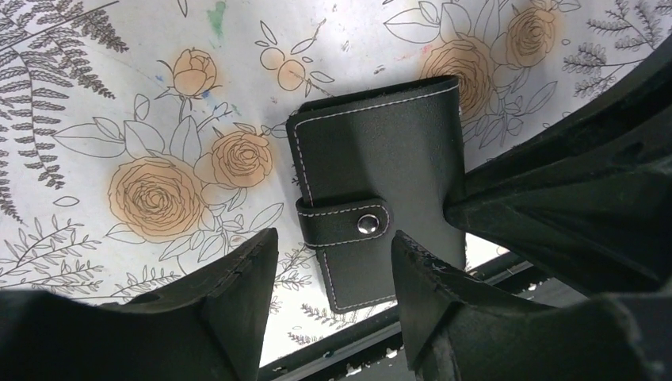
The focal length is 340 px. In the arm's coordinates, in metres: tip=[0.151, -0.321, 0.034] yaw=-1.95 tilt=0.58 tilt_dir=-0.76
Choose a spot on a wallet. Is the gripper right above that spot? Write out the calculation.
Wallet: pixel (376, 138)
Going straight down, the gripper lands at: (330, 232)
Error right in the picture ≈ 0.020 m
Error up in the picture ≈ 0.042 m
Picture right, in the arm's axes = (cos(yaw), sin(yaw)) = (cos(-1.95), sin(-1.95)) = (-0.370, -0.929)
Picture up, in the arm's axes = (-sin(yaw), cos(yaw)) = (0.929, -0.370)
Move = error right * picture right + error up * picture up = 0.020 * (-0.370, -0.929) + 0.042 * (0.929, -0.370) = (0.032, -0.034) m
New position = tip + move = (0.151, -0.321) + (0.032, -0.034) = (0.183, -0.355) m
Length of the move = sqrt(0.032^2 + (-0.034)^2) = 0.047 m
Lined up (within 0.02 m)? 0.047 >= 0.02, so no
